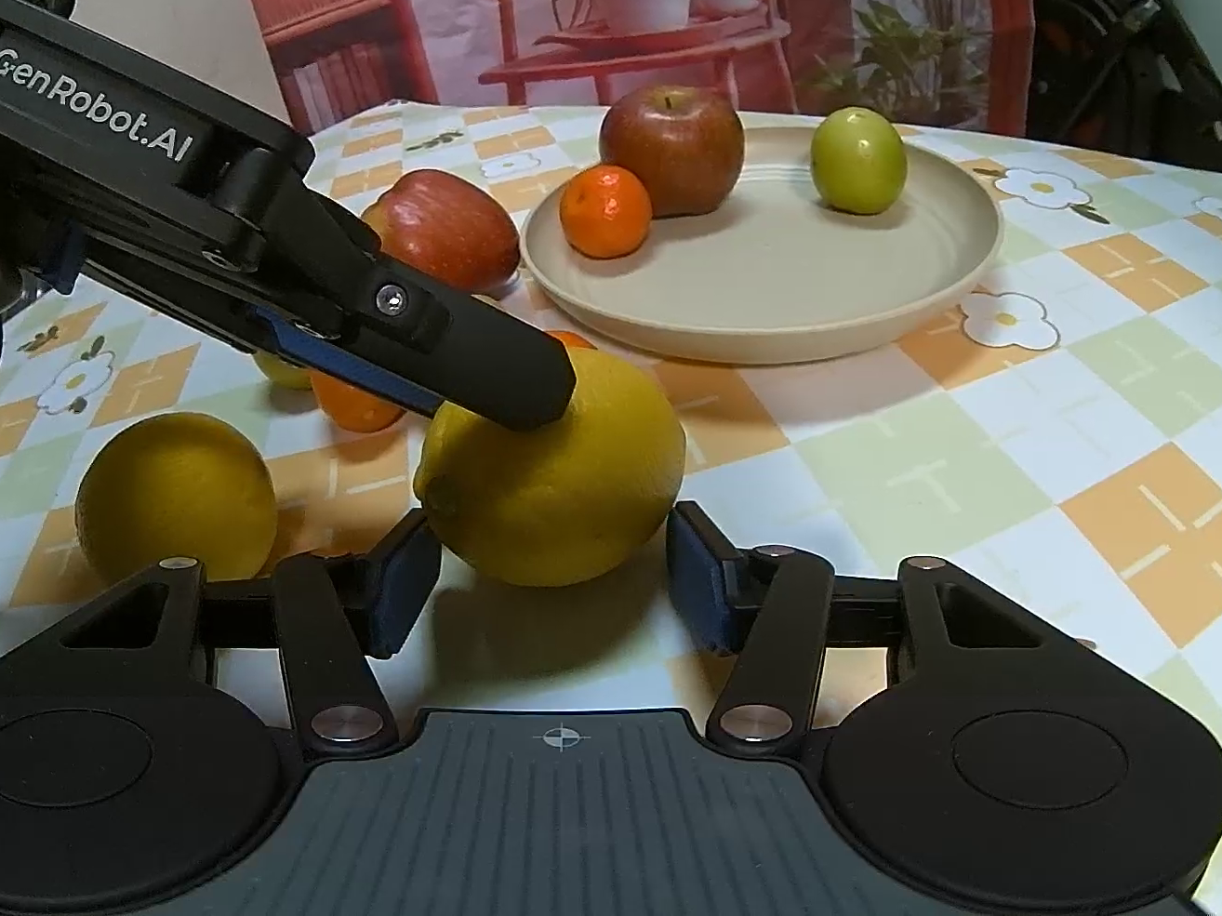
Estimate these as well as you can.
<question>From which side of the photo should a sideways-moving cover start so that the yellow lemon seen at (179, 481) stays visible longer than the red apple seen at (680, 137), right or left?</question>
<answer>Right.</answer>
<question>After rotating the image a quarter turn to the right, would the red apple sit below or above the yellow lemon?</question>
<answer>Below.</answer>
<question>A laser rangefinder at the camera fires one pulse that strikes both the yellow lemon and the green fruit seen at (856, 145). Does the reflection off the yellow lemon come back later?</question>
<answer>No.</answer>
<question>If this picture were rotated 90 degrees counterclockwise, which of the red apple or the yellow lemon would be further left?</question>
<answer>The red apple.</answer>
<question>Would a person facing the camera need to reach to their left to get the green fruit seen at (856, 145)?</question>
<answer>Yes.</answer>
